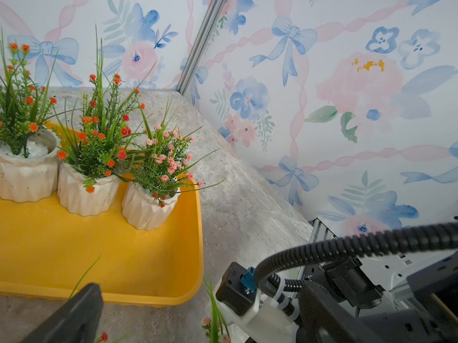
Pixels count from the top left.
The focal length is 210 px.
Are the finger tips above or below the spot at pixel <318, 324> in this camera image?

above

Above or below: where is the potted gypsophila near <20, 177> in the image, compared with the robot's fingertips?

above

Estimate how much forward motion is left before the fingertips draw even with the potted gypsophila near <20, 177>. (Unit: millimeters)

approx. 186 mm

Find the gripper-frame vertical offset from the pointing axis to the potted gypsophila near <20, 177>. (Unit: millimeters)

42 mm down

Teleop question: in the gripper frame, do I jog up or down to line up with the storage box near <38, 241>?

down

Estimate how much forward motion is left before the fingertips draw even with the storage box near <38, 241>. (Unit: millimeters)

approx. 155 mm

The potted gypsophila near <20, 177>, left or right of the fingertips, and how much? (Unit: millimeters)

245 mm to the left

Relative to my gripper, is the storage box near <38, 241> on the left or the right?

left

